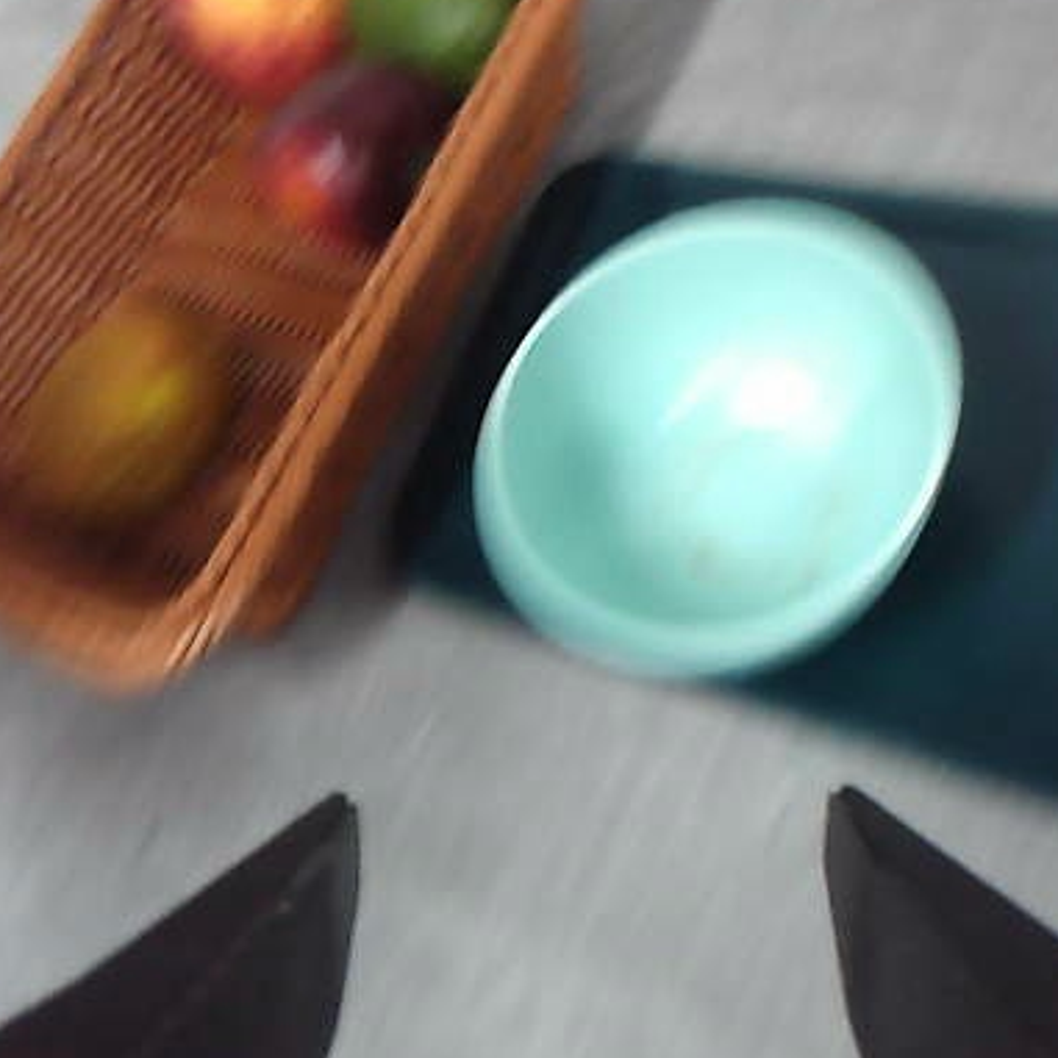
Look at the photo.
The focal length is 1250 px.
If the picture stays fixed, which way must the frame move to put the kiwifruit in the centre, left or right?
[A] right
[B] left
[B] left
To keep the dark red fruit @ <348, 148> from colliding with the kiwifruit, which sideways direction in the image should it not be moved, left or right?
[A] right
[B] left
[B] left
